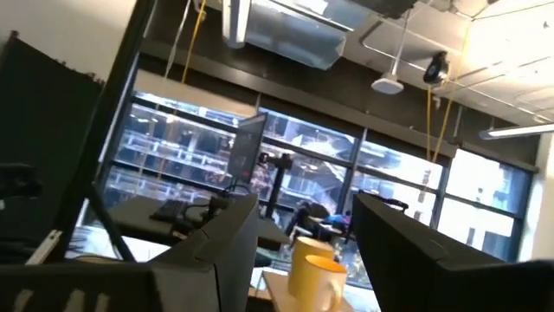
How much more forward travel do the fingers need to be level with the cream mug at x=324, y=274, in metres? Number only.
0.30
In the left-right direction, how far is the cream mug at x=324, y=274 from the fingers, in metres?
0.06 to the right
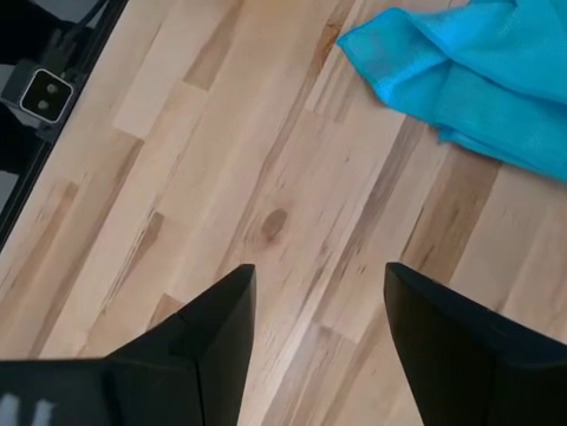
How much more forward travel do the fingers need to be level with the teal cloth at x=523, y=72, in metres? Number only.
0.22
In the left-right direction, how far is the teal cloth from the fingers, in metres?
0.17 to the right
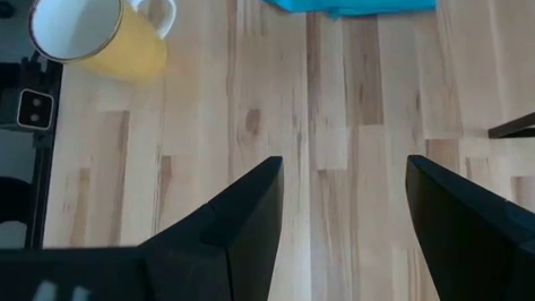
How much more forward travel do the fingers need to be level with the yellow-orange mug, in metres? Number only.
0.29
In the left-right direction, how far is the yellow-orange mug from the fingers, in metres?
0.25 to the left
